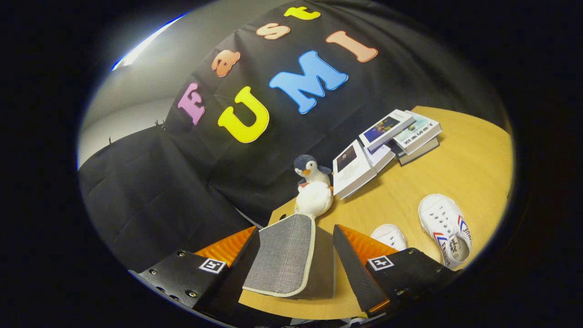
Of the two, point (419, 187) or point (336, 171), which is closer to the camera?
point (419, 187)

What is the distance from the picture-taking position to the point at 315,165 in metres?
0.63

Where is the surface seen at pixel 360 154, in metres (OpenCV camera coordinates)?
(0.244, -0.066, 0.529)

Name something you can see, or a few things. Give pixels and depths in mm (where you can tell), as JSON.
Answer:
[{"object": "table", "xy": [469, 164]}, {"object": "toy penguin", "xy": [317, 176], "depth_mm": 627}, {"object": "storage box", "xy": [323, 264], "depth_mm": 276}]

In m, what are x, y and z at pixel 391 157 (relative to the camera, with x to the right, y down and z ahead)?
(0.332, -0.048, 0.440)

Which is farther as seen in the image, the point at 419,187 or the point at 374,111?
the point at 374,111

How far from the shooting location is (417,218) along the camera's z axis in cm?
25.0

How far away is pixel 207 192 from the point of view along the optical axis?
3.218ft

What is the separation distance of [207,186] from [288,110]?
87.7cm

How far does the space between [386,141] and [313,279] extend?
1.774ft

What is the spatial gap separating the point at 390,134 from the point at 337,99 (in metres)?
0.36

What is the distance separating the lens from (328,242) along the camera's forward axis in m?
0.36

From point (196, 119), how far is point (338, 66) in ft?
3.28

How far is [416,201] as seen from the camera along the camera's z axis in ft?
0.94

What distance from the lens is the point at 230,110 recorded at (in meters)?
0.79

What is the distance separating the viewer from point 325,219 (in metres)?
0.52

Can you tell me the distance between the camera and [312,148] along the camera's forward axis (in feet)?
2.71

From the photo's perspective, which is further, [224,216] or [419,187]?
[224,216]
